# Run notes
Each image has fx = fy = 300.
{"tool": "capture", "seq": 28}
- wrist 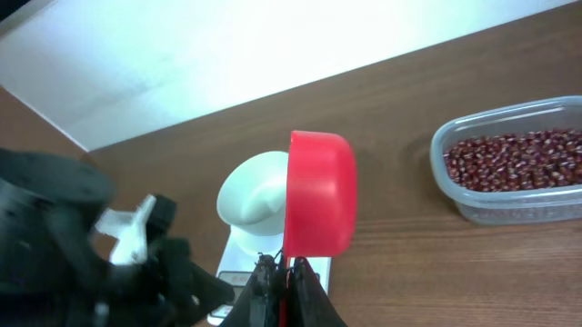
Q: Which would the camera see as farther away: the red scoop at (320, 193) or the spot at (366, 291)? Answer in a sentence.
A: As for the red scoop at (320, 193) and the spot at (366, 291), the farther away is the spot at (366, 291).
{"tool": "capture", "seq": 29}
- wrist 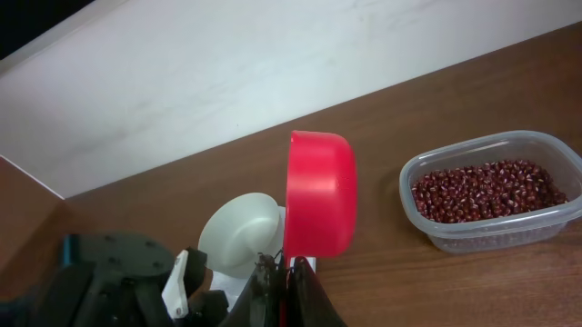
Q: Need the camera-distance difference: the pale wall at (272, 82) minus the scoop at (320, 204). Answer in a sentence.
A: Relative to the camera, the pale wall at (272, 82) is deeper than the scoop at (320, 204) by 56.2 centimeters.
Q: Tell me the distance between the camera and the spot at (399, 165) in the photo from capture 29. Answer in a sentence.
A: Along the camera's viewing axis, the spot at (399, 165) in the photo from capture 29 is 46.1 centimeters out.
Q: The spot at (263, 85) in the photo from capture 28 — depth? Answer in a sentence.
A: Judging by eye, the spot at (263, 85) in the photo from capture 28 is 70.9 centimeters from the camera.
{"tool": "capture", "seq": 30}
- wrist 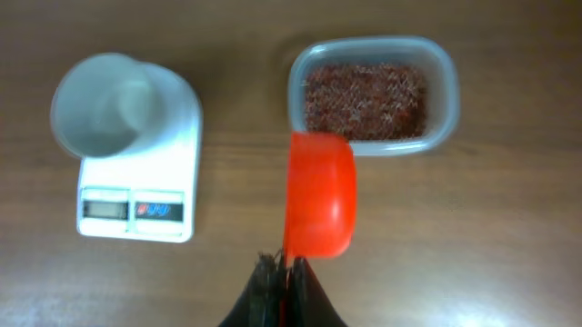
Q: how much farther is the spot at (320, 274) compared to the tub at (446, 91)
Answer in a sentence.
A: The depth offset of the spot at (320, 274) relative to the tub at (446, 91) is 6.0 centimeters.
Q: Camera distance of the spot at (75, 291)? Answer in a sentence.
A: The distance from the camera to the spot at (75, 291) comes out to 38.4 centimeters.
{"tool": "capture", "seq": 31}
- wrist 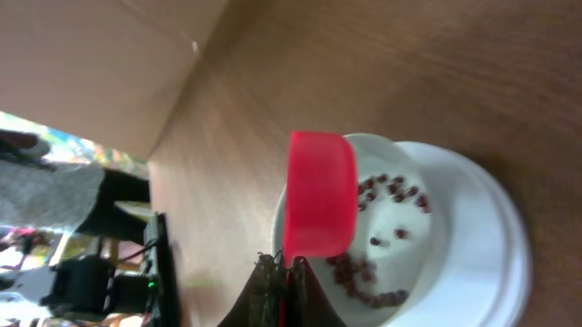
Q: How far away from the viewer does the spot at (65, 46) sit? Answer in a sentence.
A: The spot at (65, 46) lies at roughly 73.8 centimeters from the camera.
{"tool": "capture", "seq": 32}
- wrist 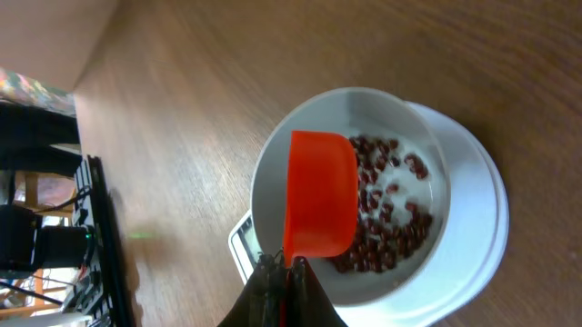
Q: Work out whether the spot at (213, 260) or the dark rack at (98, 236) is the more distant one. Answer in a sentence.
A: Of the spot at (213, 260) and the dark rack at (98, 236), the one sitting further away is the dark rack at (98, 236).
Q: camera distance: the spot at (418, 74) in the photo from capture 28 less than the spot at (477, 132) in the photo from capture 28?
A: No.
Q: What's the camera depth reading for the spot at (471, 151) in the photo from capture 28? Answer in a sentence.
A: The range from the camera to the spot at (471, 151) in the photo from capture 28 is 31.7 centimeters.
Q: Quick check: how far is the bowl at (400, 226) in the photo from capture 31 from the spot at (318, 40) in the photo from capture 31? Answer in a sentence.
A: Between the bowl at (400, 226) in the photo from capture 31 and the spot at (318, 40) in the photo from capture 31, the distance is 30.9 centimeters.
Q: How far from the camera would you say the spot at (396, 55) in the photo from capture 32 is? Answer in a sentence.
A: The spot at (396, 55) in the photo from capture 32 lies at roughly 25.2 centimeters from the camera.
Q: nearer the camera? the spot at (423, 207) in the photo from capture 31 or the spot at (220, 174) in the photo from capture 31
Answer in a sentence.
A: When the spot at (423, 207) in the photo from capture 31 and the spot at (220, 174) in the photo from capture 31 are compared by distance to the camera, the closer is the spot at (423, 207) in the photo from capture 31.
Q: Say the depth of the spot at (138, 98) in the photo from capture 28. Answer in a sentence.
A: From where the picture was taken, the spot at (138, 98) in the photo from capture 28 is about 80.0 centimeters away.
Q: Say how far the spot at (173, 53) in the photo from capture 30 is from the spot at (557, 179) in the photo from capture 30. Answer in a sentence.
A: Going straight from the spot at (173, 53) in the photo from capture 30 to the spot at (557, 179) in the photo from capture 30 covers 50.8 centimeters.
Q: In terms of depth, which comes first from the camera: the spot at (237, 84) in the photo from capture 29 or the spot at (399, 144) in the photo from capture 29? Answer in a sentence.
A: In the depth comparison of the spot at (237, 84) in the photo from capture 29 and the spot at (399, 144) in the photo from capture 29, the closer one is the spot at (399, 144) in the photo from capture 29.
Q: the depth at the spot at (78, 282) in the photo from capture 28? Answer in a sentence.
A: The range from the camera to the spot at (78, 282) in the photo from capture 28 is 19.0 centimeters.
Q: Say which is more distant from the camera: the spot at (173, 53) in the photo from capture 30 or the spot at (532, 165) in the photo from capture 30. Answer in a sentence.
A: Depth comparison of the spot at (173, 53) in the photo from capture 30 and the spot at (532, 165) in the photo from capture 30: the farther is the spot at (173, 53) in the photo from capture 30.
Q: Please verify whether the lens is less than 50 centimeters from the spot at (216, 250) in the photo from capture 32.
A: Yes.
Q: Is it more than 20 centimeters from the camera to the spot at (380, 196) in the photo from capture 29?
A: Yes.
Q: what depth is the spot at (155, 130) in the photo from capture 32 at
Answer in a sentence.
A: Along the camera's viewing axis, the spot at (155, 130) in the photo from capture 32 is 47.6 centimeters out.
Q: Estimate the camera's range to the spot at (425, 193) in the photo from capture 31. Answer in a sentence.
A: The distance from the camera to the spot at (425, 193) in the photo from capture 31 is 18.4 centimeters.
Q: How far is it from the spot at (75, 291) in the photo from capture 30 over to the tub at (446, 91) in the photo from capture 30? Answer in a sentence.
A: In the real scene, the spot at (75, 291) in the photo from capture 30 and the tub at (446, 91) in the photo from capture 30 are separated by 50.6 centimeters, point to point.
